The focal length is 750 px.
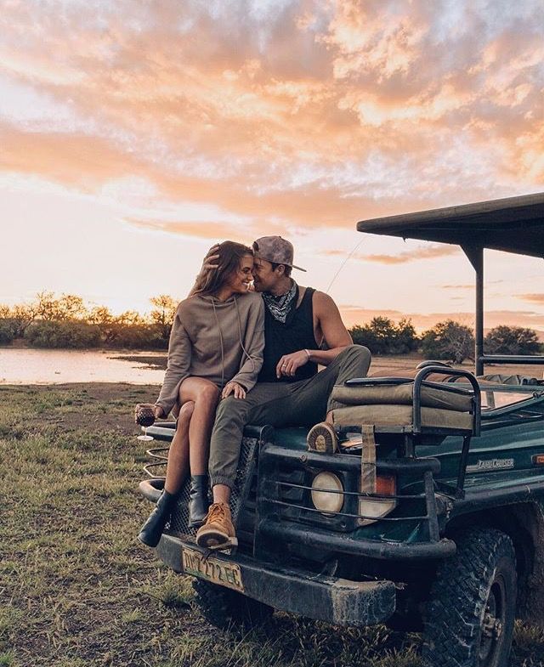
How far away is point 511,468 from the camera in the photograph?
3914 millimetres

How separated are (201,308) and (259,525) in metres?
1.28

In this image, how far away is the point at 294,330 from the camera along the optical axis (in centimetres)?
424

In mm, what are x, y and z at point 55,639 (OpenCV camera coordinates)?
(-1220, 1726, 4238)

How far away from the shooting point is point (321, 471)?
345 centimetres

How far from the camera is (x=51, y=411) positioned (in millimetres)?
14641

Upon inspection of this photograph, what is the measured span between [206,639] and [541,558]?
6.16 ft

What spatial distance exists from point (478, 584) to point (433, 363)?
106cm

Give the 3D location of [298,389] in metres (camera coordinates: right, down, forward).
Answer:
(0.14, 0.30, 4.07)

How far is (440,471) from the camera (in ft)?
11.4

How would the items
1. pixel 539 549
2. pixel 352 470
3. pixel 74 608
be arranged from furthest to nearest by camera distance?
pixel 74 608 > pixel 539 549 > pixel 352 470

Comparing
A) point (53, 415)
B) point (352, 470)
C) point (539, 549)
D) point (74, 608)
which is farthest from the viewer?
point (53, 415)

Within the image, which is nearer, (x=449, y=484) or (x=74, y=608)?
(x=449, y=484)

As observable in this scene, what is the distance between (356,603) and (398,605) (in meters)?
0.64

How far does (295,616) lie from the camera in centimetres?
451

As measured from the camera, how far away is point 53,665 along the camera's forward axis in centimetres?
391

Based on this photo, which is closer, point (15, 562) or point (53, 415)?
point (15, 562)

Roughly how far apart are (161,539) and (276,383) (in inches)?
40.2

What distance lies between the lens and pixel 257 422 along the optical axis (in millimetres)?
3855

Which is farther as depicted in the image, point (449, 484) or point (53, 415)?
point (53, 415)

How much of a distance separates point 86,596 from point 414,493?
264cm

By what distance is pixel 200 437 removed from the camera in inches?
149

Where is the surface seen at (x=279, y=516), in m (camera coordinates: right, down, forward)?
(0.03, 0.86, 3.54)
